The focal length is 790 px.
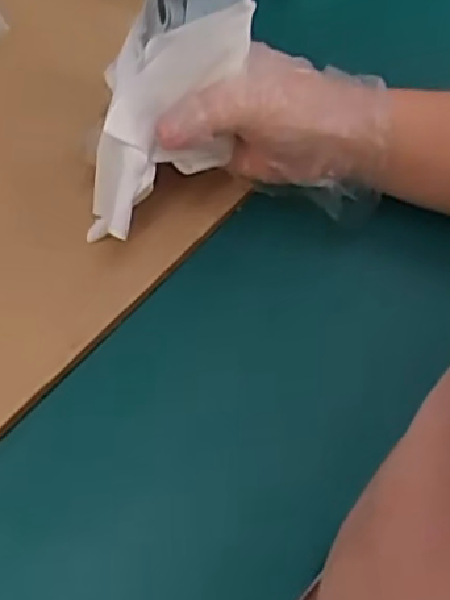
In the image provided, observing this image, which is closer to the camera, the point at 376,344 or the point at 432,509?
the point at 432,509

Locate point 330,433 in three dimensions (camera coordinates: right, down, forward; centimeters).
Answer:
(6.0, 7.6, 45.0)

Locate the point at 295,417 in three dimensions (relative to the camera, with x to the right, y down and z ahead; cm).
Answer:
(4.0, 6.7, 45.4)

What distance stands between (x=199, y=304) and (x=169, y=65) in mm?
142

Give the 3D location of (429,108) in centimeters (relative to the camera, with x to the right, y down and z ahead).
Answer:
(11.1, -10.4, 43.3)

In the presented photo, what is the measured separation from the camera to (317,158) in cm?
42.0

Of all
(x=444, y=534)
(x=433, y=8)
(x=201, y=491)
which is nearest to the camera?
(x=444, y=534)

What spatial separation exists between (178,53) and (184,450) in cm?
21.1

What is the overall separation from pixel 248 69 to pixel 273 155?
47mm

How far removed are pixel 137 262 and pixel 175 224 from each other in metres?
0.031

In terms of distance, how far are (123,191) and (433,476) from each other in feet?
0.671

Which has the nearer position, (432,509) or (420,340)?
(432,509)

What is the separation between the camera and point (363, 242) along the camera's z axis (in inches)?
18.88

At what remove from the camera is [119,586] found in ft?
1.328

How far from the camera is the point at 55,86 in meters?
0.494

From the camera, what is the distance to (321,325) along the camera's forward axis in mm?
470

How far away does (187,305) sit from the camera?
462mm

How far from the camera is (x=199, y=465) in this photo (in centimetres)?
43.7

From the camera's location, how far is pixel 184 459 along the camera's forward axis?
437 millimetres

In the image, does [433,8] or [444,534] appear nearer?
[444,534]

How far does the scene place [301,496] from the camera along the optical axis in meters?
0.432

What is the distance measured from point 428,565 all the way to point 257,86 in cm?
24.1

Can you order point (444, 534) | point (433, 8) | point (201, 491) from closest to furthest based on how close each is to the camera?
1. point (444, 534)
2. point (201, 491)
3. point (433, 8)
